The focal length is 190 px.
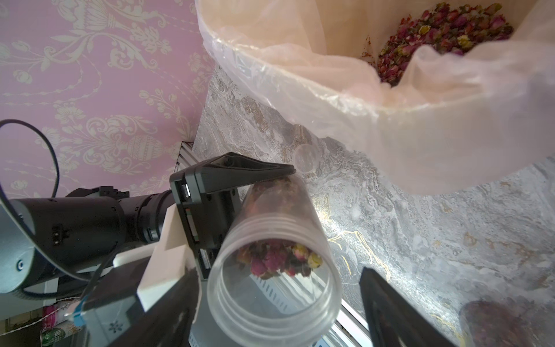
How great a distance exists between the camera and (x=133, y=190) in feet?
2.10

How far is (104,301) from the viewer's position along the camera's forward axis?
92mm

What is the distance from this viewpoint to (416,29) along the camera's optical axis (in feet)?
0.86

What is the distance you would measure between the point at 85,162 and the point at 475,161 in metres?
0.74

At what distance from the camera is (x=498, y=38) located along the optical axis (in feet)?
0.73

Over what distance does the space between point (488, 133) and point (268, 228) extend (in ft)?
0.30

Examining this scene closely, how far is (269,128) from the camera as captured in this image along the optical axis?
0.45 meters

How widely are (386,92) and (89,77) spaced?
63.3 cm

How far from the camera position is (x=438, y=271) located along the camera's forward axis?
0.873ft

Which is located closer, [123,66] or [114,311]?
[114,311]

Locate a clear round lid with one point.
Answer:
(305, 158)

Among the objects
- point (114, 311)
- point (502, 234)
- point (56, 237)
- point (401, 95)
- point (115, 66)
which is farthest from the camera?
point (115, 66)

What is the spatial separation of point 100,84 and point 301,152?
0.51 metres

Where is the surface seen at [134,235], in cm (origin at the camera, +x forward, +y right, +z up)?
(18.9, -13.9, -5.9)

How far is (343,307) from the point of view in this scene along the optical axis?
0.35 meters

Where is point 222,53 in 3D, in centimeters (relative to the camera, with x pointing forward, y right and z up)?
(13.4, -3.8, 7.5)

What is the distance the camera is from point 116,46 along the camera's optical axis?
0.46m

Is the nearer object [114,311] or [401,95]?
[401,95]
